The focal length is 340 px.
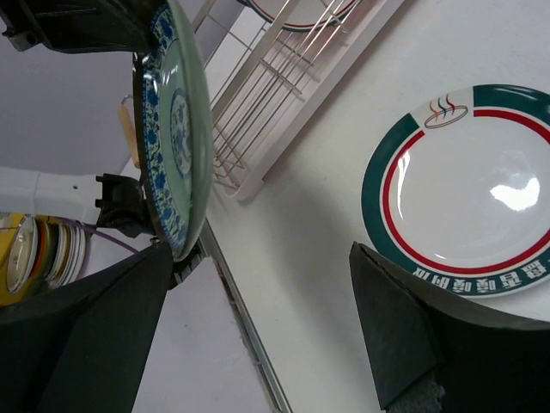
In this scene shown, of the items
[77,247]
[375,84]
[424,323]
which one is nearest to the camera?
[424,323]

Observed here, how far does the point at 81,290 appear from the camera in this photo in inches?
3.49

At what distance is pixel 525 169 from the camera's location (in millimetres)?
292

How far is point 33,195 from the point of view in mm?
467

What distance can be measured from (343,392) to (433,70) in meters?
0.363

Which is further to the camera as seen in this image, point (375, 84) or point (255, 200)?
point (255, 200)

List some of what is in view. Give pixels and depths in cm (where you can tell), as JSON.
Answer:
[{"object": "teal-blue patterned plate", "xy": [176, 129]}, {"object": "dish rack", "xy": [275, 77], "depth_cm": 53.6}, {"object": "red-rimmed plate", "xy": [301, 10]}]

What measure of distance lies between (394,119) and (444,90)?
0.059 m

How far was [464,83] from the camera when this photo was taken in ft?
1.135

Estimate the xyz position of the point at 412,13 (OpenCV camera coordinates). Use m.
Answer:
(0.168, -0.242, 0.407)

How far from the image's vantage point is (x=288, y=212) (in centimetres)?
46.2

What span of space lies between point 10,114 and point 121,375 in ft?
2.601

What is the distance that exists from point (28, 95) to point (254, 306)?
0.623 m

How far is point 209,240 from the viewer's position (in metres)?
0.563

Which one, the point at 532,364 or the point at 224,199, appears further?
the point at 224,199

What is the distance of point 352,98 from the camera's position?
0.437m

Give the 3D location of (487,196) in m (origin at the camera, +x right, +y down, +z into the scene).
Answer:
(0.195, -0.014, 0.307)

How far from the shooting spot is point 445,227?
1.059 ft
